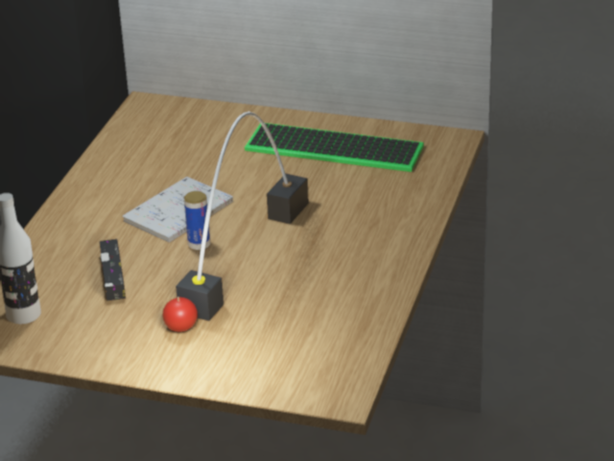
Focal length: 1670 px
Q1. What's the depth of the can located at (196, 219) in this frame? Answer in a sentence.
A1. The depth is 3.79 m.

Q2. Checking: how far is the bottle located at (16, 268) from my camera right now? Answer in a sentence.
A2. The bottle located at (16, 268) sits about 3.54 m away.

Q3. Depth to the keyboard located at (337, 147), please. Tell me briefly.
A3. Close to 4.18 m.

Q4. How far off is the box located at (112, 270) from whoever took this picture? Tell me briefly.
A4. 3.71 m from the camera.

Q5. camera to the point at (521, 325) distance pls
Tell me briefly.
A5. Roughly 5.10 m from the viewpoint.

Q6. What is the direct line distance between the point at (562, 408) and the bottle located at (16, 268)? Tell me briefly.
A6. Straight line: 1.87 m.

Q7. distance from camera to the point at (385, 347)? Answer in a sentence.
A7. It's roughly 3.51 m from the lens.

